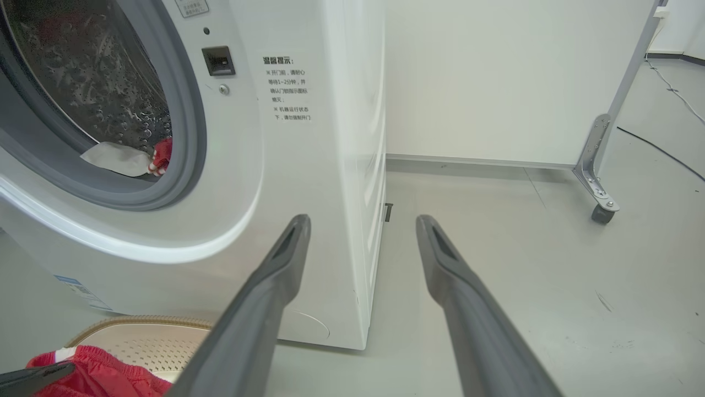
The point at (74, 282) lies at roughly 18.2 in from the camera.
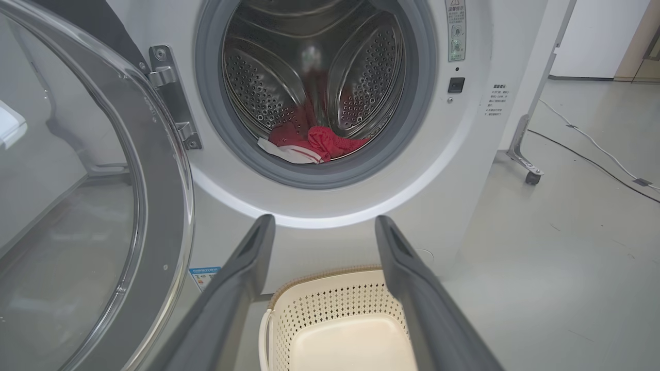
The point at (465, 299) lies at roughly 22.4 in from the camera.
